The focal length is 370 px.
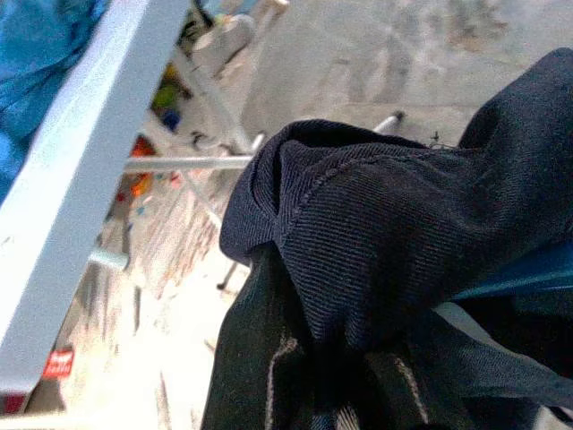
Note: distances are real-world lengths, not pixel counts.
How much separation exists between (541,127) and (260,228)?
65 mm

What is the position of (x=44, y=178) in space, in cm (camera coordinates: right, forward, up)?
(-27.0, 39.9, 3.9)

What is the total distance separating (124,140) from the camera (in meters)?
0.375

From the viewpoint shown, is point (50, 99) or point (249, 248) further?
point (50, 99)

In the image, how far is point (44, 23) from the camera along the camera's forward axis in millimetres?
461

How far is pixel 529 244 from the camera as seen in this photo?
7.3 cm

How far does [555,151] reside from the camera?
0.246ft

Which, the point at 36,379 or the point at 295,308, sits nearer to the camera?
the point at 295,308

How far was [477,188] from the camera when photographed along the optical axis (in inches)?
3.03

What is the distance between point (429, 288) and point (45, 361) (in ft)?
1.287

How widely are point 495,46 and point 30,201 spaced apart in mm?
1049

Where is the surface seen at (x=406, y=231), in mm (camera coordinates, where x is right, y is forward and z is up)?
(20, 62, -3)

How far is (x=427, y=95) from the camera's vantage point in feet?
3.317

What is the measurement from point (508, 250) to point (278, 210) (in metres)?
0.045

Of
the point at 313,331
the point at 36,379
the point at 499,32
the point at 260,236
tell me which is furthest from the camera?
the point at 499,32

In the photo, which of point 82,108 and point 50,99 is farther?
point 50,99

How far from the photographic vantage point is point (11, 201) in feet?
1.498

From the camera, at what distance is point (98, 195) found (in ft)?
1.183

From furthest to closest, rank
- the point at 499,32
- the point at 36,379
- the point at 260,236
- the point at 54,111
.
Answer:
the point at 499,32 → the point at 54,111 → the point at 36,379 → the point at 260,236

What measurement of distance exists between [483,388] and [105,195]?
0.363 m

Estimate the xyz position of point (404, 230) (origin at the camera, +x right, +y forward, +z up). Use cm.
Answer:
(2.0, 6.2, -0.3)

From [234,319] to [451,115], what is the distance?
102.0 cm

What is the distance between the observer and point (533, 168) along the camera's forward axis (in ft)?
0.243
